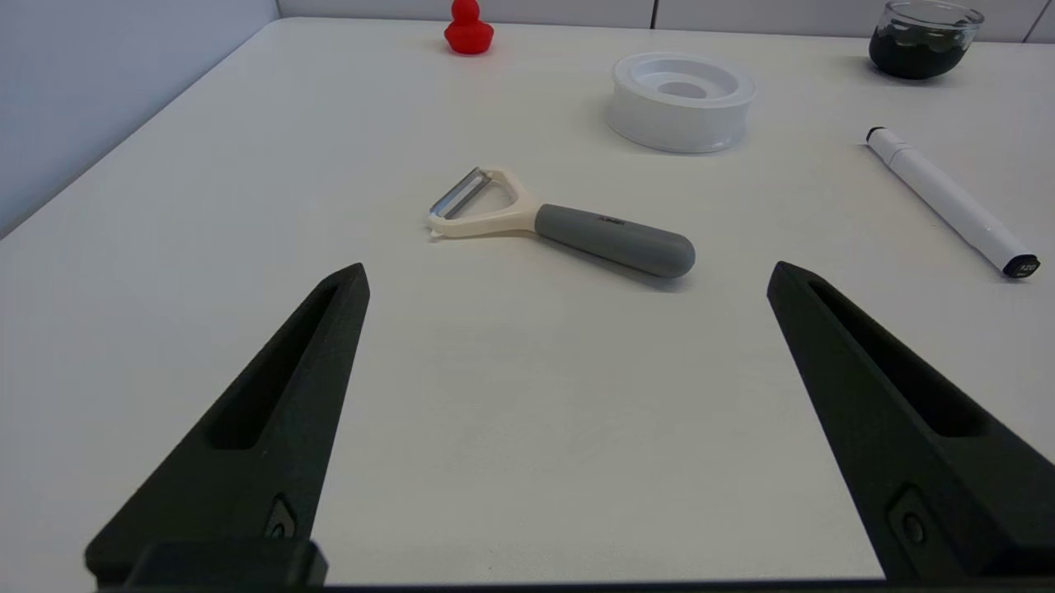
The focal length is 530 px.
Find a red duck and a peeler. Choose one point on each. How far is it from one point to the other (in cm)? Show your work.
Red duck: at (469, 31), depth ≈ 49.0 cm
Peeler: at (614, 238), depth ≈ 27.2 cm
Offset across the image ≈ 24.1 cm
Depth offset = 49.0 - 27.2 = 21.8 cm
Distance = sqrt(offset across the image^2 + depth offset^2) = sqrt(24.1^2 + 21.8^2) = 32.5 cm
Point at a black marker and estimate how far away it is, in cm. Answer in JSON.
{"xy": [947, 197], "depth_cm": 31.7}
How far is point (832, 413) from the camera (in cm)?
9.7
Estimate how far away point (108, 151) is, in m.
0.37
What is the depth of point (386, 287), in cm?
26.5
